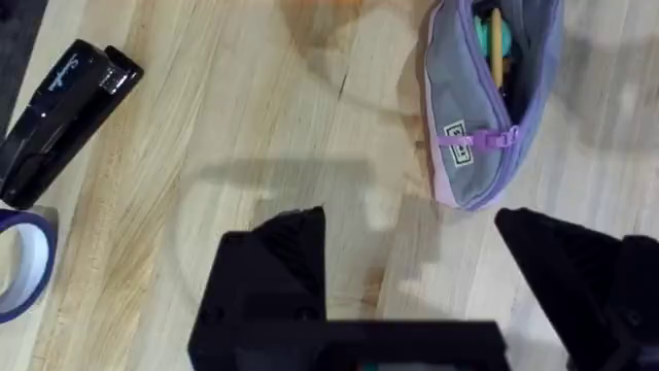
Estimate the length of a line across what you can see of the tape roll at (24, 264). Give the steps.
Real span ≈ 9.1 cm
Edge pixels: (28, 212), (28, 308)
Apparent span = 308 − 212 = 96 px
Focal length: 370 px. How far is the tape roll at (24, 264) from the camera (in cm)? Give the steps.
Depth = focal length × real span / apparent span = 370 × 9.1 / 96 = 35.1 cm
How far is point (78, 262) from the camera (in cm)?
37.4
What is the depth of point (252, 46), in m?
0.39
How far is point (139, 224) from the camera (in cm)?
37.8
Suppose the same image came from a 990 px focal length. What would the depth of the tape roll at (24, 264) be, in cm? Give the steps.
Depth = focal length × real span / apparent span = 990 × 9.1 / 96 = 93.8 cm
